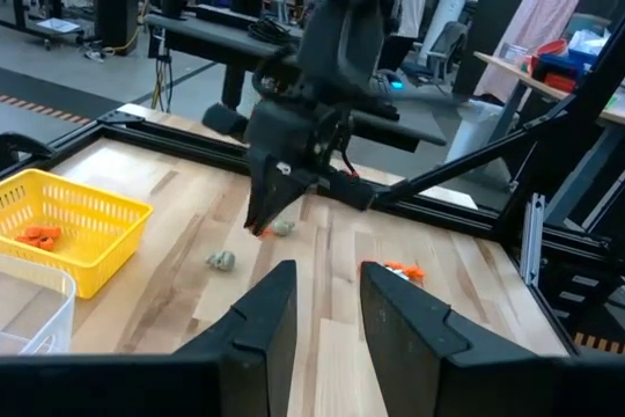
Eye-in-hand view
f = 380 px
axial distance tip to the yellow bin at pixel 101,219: 30 cm
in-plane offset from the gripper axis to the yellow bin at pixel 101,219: left 23 cm; down 10 cm
